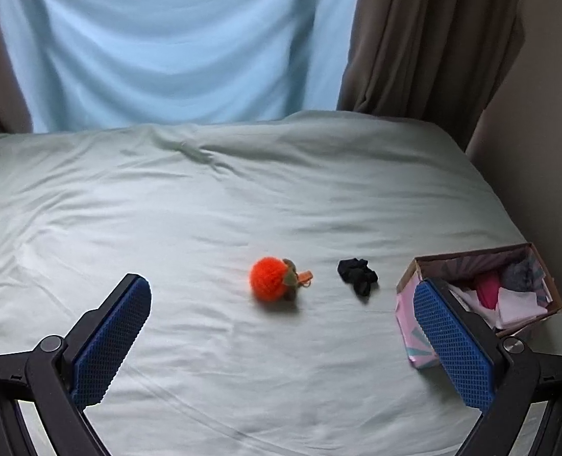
**Does the spot at pixel (91,99) or the spot at pixel (156,194) sit farther from the camera? Return JSON.**
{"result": "spot at pixel (91,99)"}

**Is the spot at pixel (220,364) less than 180 millimetres away from where the picture was taken? Return JSON.**
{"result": false}

**How far back from the lens is the spot at pixel (393,237), in mm? Return JSON.**
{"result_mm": 645}

**How far away does the spot at pixel (244,349) sit from the point where this was shot, in mm? Return JSON.**
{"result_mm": 479}

